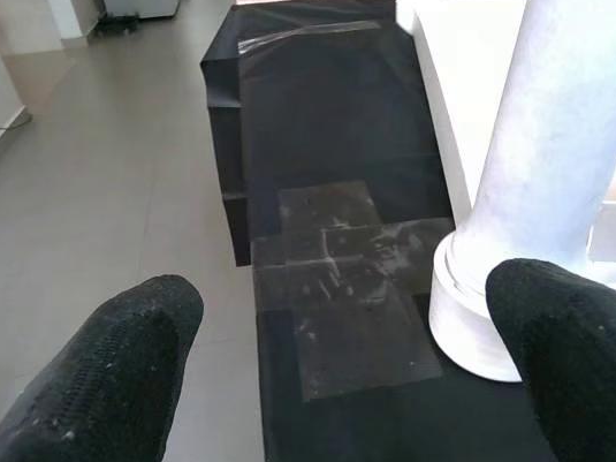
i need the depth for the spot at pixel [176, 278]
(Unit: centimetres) 10.1
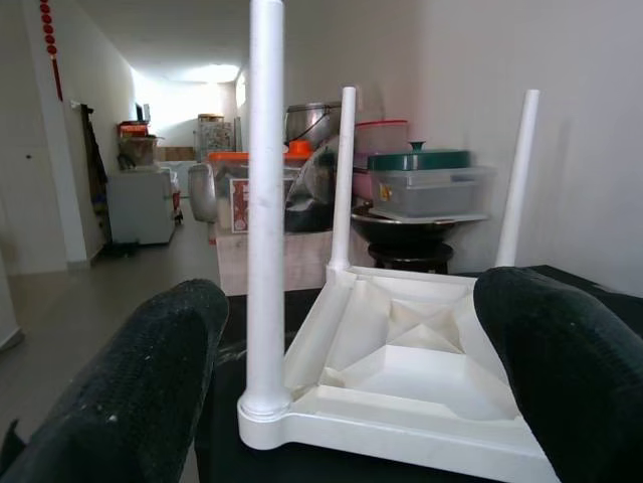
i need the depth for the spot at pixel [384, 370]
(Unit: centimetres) 48.6
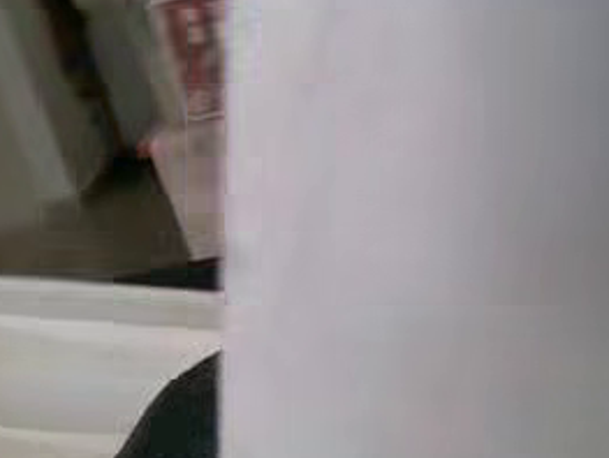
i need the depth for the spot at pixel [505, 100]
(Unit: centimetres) 6.6
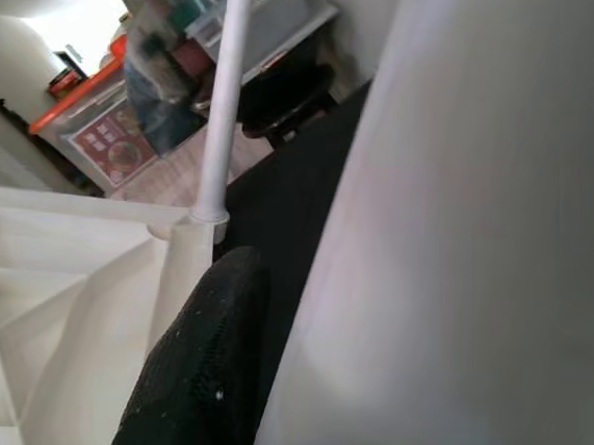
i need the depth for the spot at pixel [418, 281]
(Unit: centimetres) 6.4
